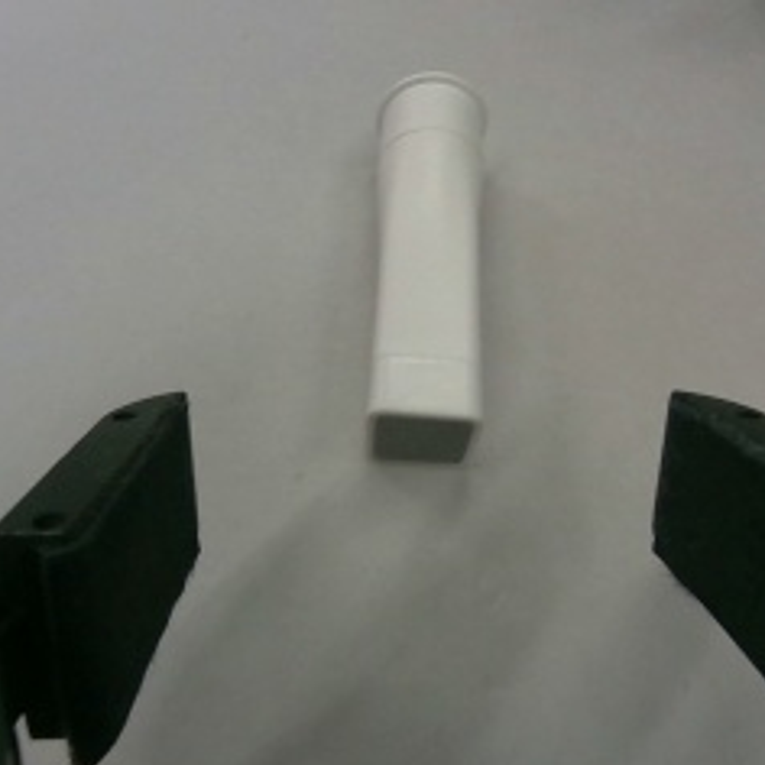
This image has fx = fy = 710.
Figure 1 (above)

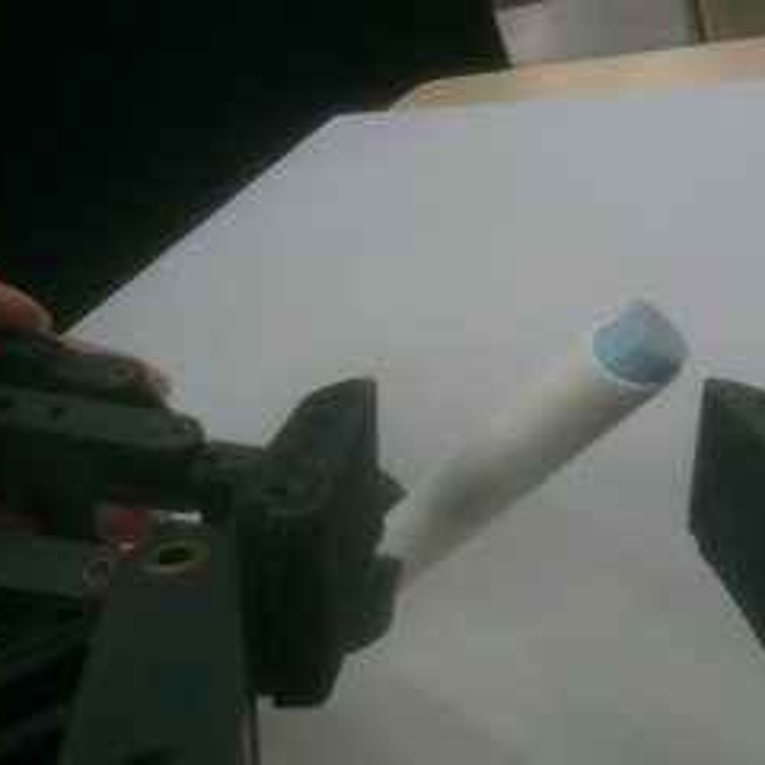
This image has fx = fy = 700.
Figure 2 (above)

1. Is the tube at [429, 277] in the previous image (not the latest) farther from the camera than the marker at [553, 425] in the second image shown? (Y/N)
Y
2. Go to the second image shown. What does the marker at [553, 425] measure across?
0.5 inches
